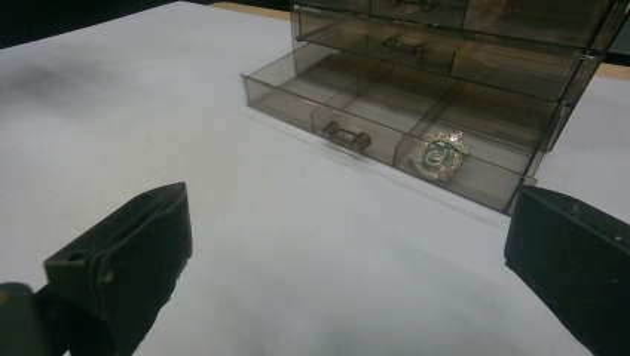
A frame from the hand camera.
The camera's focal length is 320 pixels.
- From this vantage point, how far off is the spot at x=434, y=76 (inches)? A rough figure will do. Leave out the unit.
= 12
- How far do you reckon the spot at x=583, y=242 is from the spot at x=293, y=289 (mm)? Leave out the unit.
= 120
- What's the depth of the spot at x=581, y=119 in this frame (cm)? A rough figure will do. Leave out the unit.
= 26
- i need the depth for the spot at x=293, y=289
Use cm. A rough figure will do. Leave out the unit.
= 16
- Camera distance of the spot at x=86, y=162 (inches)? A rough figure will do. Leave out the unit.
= 9
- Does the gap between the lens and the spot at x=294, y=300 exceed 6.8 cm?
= yes
